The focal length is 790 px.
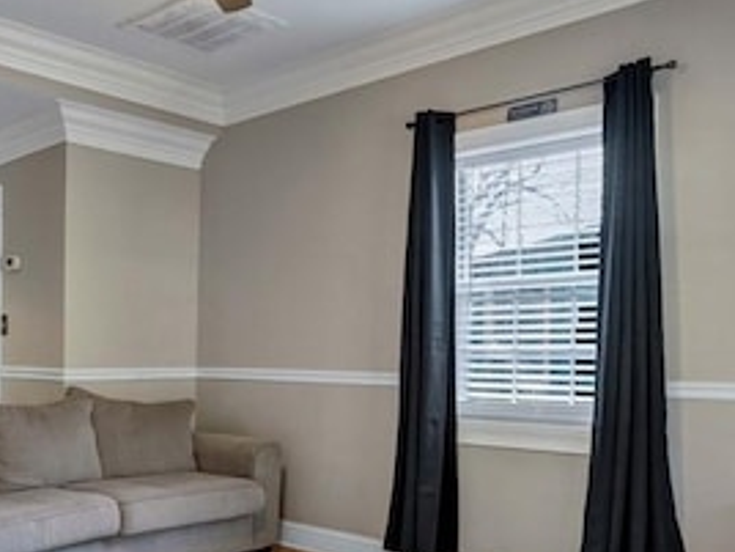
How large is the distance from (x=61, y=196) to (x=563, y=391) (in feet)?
9.55

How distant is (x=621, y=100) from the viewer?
11.2ft

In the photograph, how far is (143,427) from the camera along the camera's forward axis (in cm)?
409

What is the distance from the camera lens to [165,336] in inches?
192

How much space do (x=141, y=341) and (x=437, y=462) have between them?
2044mm

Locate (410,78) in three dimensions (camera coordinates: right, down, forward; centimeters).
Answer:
(19, -97, 417)

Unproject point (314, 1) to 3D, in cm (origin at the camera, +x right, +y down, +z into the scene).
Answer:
(-27, -122, 372)

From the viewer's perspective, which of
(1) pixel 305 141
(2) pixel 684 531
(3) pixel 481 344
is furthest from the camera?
(1) pixel 305 141

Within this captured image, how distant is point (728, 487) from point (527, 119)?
5.73 ft

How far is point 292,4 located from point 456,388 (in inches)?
76.0

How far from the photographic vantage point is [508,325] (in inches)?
149

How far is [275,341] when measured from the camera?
457 cm

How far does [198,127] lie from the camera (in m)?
4.89

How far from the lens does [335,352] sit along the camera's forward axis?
428 cm

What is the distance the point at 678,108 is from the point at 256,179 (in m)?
2.34

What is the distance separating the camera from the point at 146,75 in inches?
176

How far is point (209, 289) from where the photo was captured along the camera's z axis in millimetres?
4974

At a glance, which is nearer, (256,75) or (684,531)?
(684,531)

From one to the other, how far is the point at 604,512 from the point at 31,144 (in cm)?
375

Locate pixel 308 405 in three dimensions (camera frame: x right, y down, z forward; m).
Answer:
(-0.35, 0.73, 4.39)

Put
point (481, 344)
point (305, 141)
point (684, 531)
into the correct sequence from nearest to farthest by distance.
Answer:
point (684, 531), point (481, 344), point (305, 141)

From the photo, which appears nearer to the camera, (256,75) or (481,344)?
(481,344)
